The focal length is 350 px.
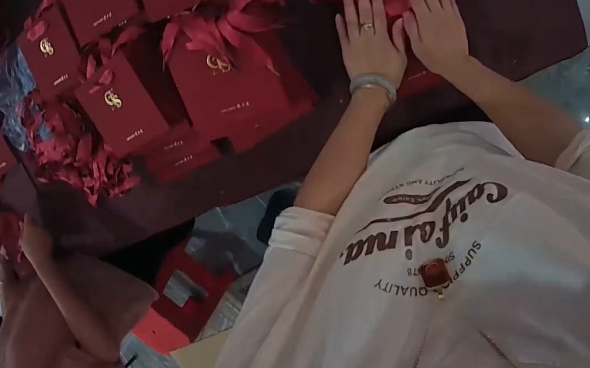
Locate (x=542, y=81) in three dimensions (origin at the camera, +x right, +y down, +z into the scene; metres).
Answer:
(1.094, -0.430, 1.187)

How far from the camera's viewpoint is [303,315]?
24.4 centimetres

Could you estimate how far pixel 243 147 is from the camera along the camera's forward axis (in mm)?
548

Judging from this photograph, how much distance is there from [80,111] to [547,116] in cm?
77.8

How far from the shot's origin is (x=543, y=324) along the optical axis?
135mm

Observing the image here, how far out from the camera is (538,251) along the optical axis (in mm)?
170

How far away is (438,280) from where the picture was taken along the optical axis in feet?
0.71

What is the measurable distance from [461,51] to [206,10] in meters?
0.36

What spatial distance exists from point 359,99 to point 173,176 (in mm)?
375

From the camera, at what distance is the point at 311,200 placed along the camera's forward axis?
367 millimetres

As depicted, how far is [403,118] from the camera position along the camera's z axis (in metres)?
0.56

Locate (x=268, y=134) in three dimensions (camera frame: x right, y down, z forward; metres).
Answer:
(-0.041, -0.078, 0.537)

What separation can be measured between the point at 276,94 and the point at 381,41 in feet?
0.53

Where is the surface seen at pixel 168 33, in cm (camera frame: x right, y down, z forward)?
(-16.9, -18.8, 39.4)

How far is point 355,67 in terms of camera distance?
0.45 metres

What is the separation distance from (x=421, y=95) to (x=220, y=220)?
48.27 inches

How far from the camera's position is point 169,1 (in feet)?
1.33

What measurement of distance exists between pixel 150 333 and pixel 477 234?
1.53 meters
